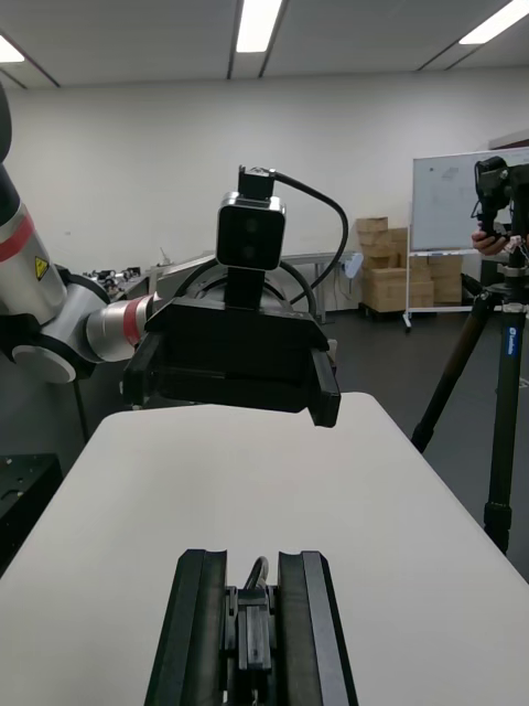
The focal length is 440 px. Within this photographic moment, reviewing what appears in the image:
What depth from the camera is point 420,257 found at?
4.800 m

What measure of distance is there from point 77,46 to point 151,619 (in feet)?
16.250

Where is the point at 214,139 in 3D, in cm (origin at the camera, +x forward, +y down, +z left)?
(496.7, -247.4, 50.6)

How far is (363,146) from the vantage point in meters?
5.041

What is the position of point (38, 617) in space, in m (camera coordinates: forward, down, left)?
(0.554, 0.340, 0.285)

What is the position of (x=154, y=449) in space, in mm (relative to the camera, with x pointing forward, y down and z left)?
(979, 215, 234)

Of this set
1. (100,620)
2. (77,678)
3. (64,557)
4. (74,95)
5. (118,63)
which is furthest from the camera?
(74,95)

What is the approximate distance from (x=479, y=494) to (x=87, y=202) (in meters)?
4.927

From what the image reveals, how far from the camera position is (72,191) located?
5021 mm

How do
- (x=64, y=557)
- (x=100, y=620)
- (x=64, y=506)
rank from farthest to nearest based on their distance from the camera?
(x=64, y=506) → (x=64, y=557) → (x=100, y=620)

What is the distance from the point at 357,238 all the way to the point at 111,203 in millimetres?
2942

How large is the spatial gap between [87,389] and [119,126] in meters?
3.190

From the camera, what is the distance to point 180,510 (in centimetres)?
75.4

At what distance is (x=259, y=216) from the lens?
10.32 inches

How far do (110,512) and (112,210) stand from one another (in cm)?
495.9

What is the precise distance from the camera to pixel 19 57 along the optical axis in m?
4.142

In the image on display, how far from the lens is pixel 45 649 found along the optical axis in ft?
1.671

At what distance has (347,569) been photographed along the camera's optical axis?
59.8 cm

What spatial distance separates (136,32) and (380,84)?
107.72 inches

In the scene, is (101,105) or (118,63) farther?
(101,105)

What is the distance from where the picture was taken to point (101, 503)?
0.789m

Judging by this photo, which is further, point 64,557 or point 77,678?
point 64,557

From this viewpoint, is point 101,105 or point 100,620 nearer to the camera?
point 100,620
